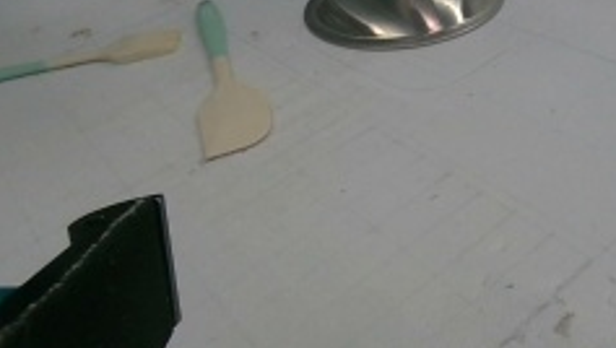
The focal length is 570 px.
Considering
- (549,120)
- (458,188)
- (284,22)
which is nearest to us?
(458,188)

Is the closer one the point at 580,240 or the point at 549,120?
the point at 580,240

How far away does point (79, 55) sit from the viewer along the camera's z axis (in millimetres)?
444

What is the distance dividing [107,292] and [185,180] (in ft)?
0.78

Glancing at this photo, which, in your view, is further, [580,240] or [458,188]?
[458,188]

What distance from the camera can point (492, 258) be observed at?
0.717ft

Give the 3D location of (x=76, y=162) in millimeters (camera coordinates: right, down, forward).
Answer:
(-128, -6, 338)

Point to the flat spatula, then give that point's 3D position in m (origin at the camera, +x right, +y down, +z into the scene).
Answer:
(227,97), at (-0.048, -0.047, 0.358)

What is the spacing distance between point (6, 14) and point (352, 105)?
15.27 inches

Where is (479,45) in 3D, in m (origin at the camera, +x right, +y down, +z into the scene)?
(0.108, -0.081, 0.345)

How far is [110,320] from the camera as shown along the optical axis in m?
0.07

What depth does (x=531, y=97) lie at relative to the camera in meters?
0.29

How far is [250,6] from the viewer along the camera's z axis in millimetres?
460

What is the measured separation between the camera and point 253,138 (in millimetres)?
317

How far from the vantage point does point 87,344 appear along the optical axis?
0.220 ft

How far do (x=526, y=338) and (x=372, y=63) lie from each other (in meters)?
0.21

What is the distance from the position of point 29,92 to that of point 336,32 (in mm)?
216

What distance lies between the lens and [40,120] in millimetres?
384
